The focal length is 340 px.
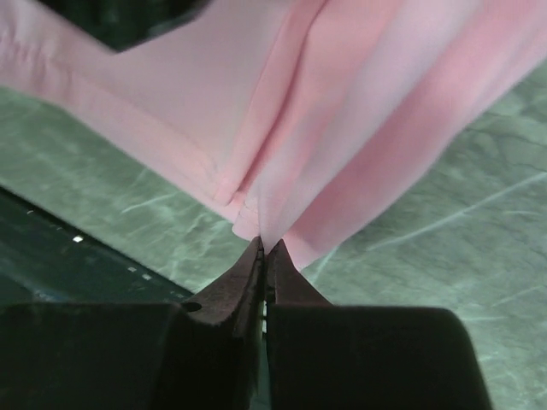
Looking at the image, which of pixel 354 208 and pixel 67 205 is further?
pixel 67 205

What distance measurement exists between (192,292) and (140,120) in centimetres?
12.5

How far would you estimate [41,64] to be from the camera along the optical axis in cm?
16.8

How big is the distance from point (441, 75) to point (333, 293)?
0.14 metres

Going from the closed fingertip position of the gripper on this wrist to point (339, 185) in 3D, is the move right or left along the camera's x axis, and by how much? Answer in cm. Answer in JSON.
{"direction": "right", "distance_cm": 3.7}

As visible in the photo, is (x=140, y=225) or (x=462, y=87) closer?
(x=462, y=87)

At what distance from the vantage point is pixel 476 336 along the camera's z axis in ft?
0.76

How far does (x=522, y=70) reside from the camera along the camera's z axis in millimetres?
147

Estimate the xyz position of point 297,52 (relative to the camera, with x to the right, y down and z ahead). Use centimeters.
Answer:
(0.7, -6.8, 15.0)

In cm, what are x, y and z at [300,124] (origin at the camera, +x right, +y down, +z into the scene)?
(1.0, -3.9, 16.5)

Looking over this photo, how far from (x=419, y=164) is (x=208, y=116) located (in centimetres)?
11.1

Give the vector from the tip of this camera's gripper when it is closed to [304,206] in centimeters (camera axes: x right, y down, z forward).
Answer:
(1.8, -1.7, 2.2)

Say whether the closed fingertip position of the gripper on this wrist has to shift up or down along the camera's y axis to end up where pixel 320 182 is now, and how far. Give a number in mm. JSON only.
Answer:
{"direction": "up", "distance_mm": 29}

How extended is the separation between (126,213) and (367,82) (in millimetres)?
161

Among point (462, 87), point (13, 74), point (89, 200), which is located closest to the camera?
point (462, 87)

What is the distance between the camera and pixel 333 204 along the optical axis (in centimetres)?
18.5

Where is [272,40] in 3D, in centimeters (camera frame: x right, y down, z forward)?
(-0.4, -7.3, 14.9)

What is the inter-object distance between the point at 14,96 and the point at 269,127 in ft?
0.47

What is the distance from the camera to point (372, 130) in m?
0.16

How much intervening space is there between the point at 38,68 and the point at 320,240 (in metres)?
0.17

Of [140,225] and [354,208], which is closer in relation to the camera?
[354,208]

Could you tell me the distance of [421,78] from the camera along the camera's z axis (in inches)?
5.87

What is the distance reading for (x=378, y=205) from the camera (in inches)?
7.30

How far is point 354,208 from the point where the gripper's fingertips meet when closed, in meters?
0.06

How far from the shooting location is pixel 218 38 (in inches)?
6.03

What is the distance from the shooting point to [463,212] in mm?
187

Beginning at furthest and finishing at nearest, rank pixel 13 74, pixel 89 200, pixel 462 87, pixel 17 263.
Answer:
pixel 17 263
pixel 89 200
pixel 13 74
pixel 462 87
